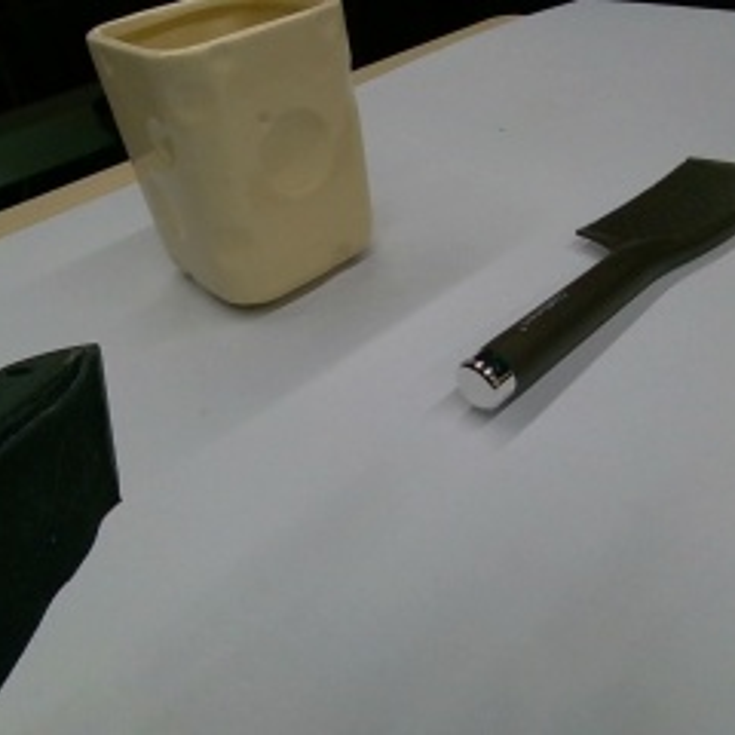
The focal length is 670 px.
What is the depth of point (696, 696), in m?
0.150
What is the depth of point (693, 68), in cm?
45.4
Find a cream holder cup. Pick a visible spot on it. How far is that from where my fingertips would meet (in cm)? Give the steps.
Where the fingertips would meet: pixel (448, 379), depth ≈ 11.2 cm
Cream holder cup: pixel (225, 68), depth ≈ 22.6 cm
Forward = object depth − fingertip depth = 22.6 − 11.2 = 11.4 cm
Right of the fingertips ≈ -6.6 cm
Down from the fingertips ≈ -10.4 cm
Total distance = √(forward² + right² + down²) = √(11.4² + (-6.6)² + (-10.4)²) = 16.8 cm
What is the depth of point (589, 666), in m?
0.158
